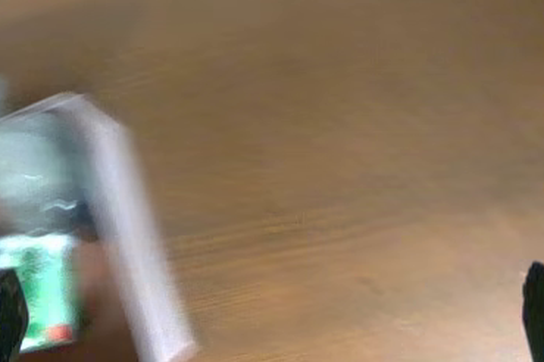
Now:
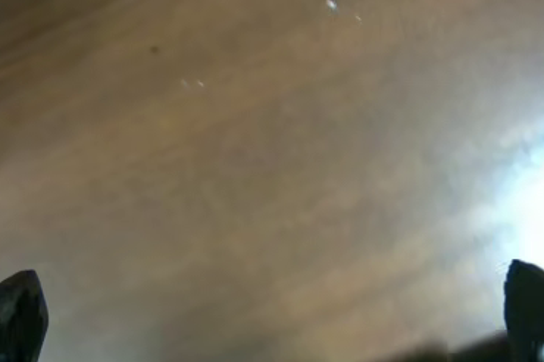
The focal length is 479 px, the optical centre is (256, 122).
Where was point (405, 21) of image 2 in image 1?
out of view
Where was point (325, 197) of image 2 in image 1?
out of view
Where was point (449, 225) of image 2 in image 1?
out of view
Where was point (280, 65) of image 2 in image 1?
[486, 327]
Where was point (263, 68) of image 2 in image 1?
[471, 326]
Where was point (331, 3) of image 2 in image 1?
hidden
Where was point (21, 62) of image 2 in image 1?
[248, 264]
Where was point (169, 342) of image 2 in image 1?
out of view
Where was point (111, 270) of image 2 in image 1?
out of view
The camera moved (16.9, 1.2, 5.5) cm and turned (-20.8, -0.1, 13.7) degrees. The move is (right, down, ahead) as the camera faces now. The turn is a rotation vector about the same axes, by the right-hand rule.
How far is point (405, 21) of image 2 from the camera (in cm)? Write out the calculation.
In image 1: out of view, so can't triangulate
Depth by eye ≈ 30.5 cm
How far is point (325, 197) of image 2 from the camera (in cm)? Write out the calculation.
In image 1: out of view, so can't triangulate
Depth by eye ≈ 32.3 cm
